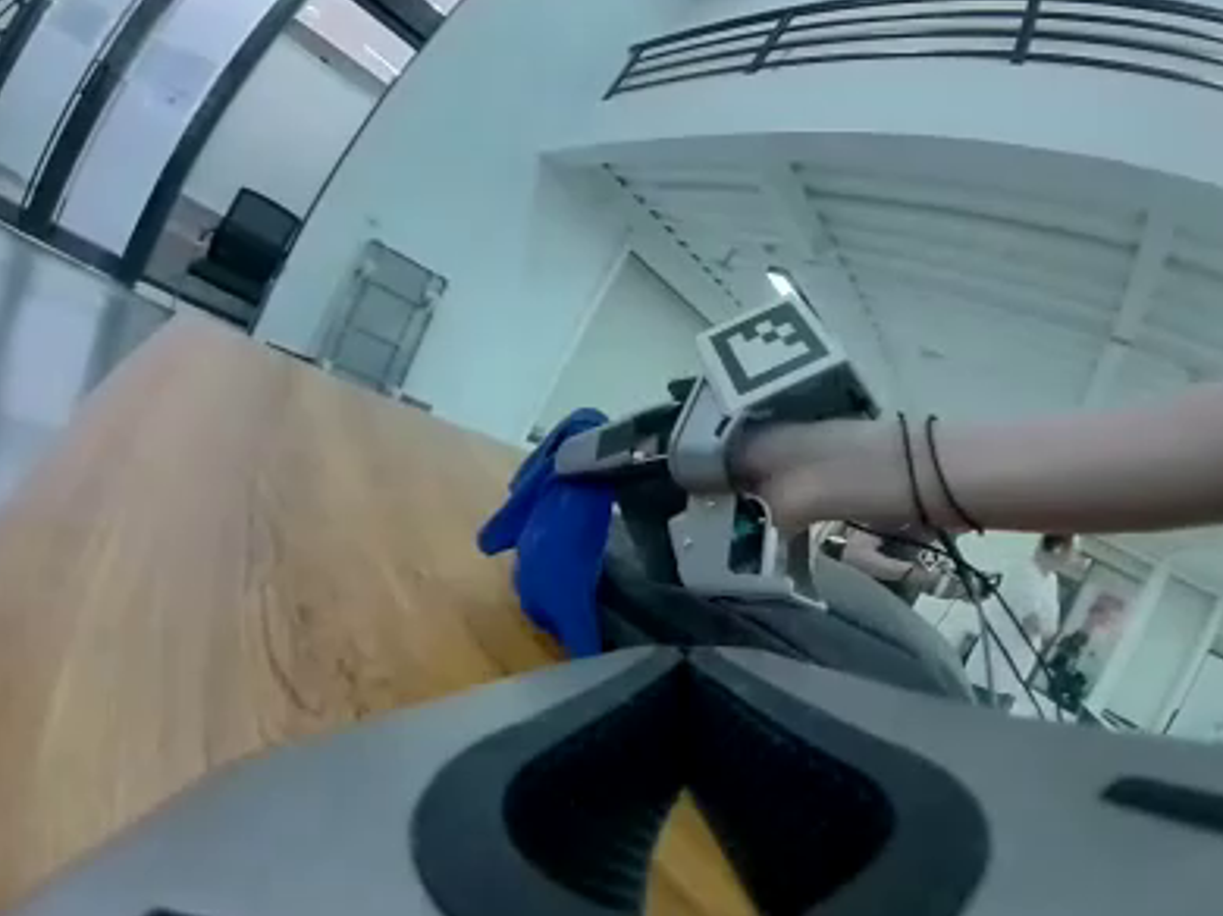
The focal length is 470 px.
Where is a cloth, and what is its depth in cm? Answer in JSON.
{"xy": [553, 525], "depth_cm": 31.5}
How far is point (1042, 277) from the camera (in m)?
2.208
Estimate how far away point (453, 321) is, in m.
3.522
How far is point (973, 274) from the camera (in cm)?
257.4
